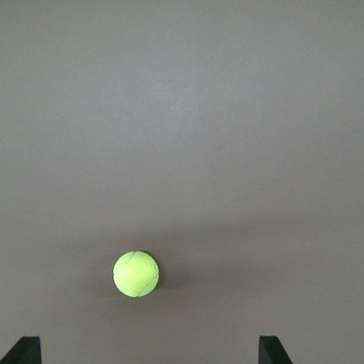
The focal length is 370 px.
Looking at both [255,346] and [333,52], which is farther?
[255,346]

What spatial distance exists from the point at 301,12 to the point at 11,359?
53.9 centimetres

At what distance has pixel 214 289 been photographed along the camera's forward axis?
0.55 metres

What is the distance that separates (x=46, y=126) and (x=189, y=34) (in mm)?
237

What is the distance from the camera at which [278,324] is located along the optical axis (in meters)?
0.56

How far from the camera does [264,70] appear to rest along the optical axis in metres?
0.52

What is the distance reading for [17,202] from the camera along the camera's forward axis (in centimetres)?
53.4

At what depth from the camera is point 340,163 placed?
53.8cm

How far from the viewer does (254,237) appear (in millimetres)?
545

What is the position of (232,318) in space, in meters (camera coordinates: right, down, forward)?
(0.078, 0.210, 0.557)

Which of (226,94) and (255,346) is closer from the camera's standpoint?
(226,94)

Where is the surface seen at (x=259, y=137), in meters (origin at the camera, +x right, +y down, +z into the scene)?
(0.110, -0.063, 0.532)

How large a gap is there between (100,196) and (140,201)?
5.9 centimetres

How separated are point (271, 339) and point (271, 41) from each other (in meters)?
0.47

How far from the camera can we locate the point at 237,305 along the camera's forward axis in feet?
1.82

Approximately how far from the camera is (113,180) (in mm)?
534

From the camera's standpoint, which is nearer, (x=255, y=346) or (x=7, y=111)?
(x=7, y=111)
